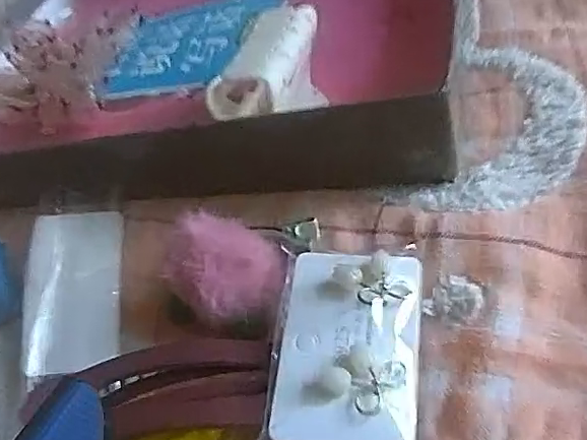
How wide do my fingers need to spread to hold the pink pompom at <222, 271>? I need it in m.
0.040 m.
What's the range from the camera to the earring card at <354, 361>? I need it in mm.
173 mm.
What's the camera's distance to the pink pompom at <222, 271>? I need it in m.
0.192 m.
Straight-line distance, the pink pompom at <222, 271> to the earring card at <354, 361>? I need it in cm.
5.1 cm.
